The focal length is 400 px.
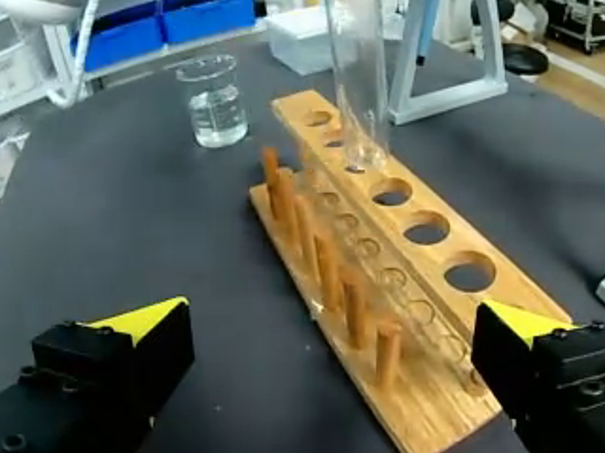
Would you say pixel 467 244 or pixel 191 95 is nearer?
pixel 467 244

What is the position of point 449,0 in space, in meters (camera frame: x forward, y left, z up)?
(2.378, -1.040, 1.592)

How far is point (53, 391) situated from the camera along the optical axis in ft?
0.20

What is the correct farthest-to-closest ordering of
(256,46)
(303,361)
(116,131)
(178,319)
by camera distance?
1. (256,46)
2. (116,131)
3. (303,361)
4. (178,319)

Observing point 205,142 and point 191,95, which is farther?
point 205,142

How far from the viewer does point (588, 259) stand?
23.3cm

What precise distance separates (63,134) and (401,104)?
1.564 ft

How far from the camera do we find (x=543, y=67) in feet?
4.67

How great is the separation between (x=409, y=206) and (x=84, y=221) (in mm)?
310

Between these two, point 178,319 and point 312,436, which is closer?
point 178,319

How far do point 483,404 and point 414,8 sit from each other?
33.1 cm

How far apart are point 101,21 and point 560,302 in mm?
2271

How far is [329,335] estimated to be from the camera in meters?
0.22

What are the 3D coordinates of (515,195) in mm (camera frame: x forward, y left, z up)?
(295, -174, 21)

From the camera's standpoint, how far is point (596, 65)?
216.1 cm

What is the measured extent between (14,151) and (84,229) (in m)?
1.79

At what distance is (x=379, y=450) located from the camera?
0.584 feet

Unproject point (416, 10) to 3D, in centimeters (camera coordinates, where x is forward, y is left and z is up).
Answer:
(31.9, -10.5, 19.8)

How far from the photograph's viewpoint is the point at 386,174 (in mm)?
202

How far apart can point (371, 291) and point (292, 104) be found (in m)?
0.14

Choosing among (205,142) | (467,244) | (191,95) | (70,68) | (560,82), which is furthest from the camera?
(560,82)

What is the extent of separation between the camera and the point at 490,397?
6.81 inches

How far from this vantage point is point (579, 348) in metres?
0.07
